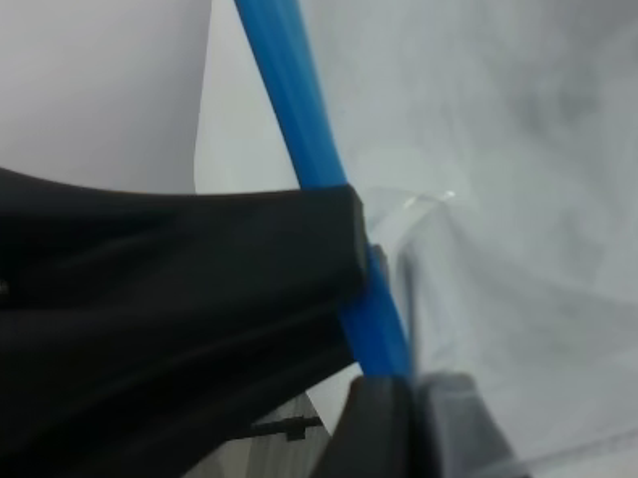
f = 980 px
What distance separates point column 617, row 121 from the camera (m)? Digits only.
0.304
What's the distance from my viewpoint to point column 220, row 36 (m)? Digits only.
0.723
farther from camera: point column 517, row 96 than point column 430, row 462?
yes
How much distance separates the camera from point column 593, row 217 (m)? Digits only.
0.314
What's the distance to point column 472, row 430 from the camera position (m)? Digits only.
0.101
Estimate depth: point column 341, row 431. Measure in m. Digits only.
0.102
